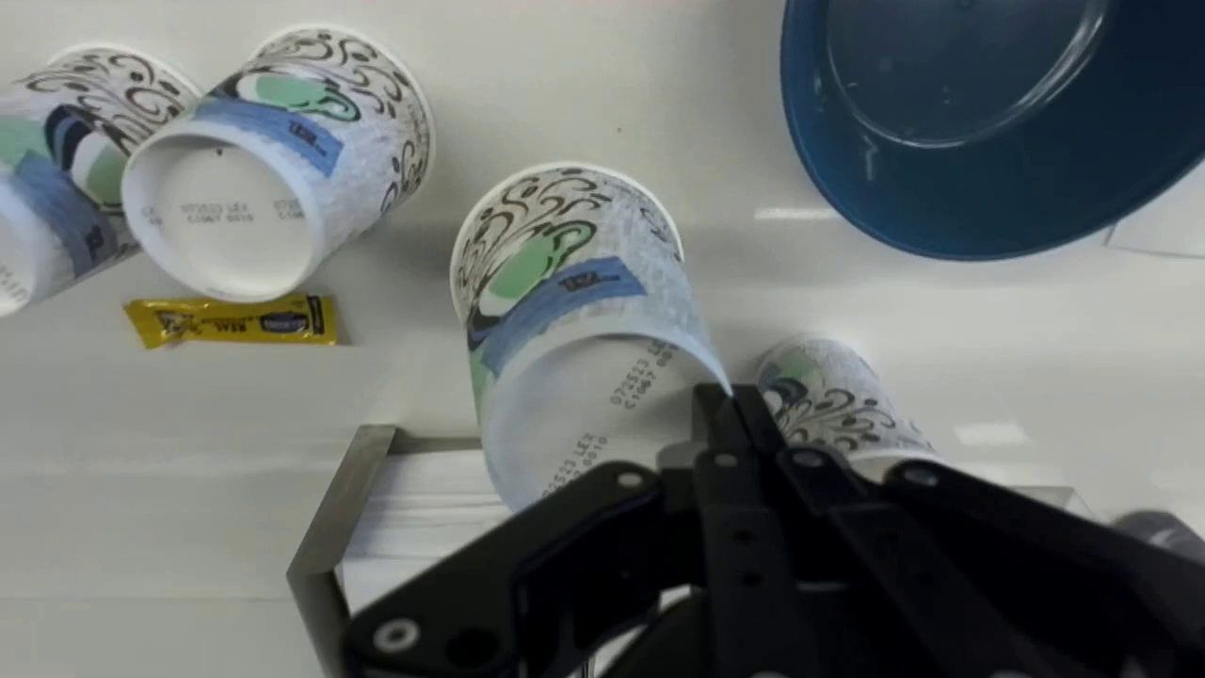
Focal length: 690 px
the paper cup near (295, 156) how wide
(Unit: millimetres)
63 millimetres
